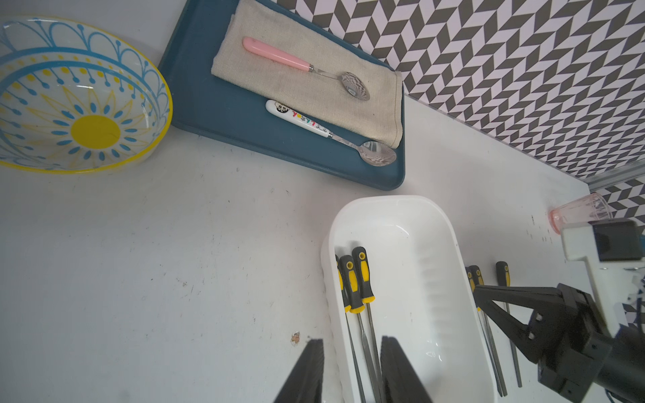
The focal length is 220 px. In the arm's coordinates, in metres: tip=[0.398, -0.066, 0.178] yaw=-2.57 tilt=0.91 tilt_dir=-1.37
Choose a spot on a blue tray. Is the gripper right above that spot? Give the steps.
Blue tray: pixel (211, 102)
Going straight down, the gripper lands at: (270, 317)
Gap right in the picture ≈ -0.093 m
Gap up in the picture ≈ 0.230 m
Picture right, in the arm's axes = (cos(yaw), sin(yaw)) = (cos(-2.57), sin(-2.57)) = (-0.841, -0.541)
Picture up, in the arm's axes = (-sin(yaw), cos(yaw)) = (0.541, -0.841)
Move = gap right × picture right + gap up × picture up = -0.093 × (-0.841, -0.541) + 0.230 × (0.541, -0.841) = (0.203, -0.143) m
New position = tip + move = (0.398, -0.066) + (0.203, -0.143) = (0.601, -0.209) m
Distance to move = √(0.203² + (-0.143)²) = 0.248 m
Lined up (within 0.02 m)? 0.248 ≥ 0.02, so no
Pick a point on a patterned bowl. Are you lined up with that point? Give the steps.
Patterned bowl: pixel (86, 101)
Going straight down, the gripper lands at: (270, 317)
Gap right in the picture ≈ -0.196 m
Gap up in the picture ≈ 0.189 m
Picture right, in the arm's axes = (cos(yaw), sin(yaw)) = (cos(-2.57), sin(-2.57)) = (-0.841, -0.541)
Picture up, in the arm's axes = (-sin(yaw), cos(yaw)) = (0.541, -0.841)
Move = gap right × picture right + gap up × picture up = -0.196 × (-0.841, -0.541) + 0.189 × (0.541, -0.841) = (0.267, -0.053) m
New position = tip + move = (0.398, -0.066) + (0.267, -0.053) = (0.665, -0.119) m
Distance to move = √(0.267² + (-0.053)²) = 0.272 m
Lined up (within 0.02 m)? 0.272 ≥ 0.02, so no
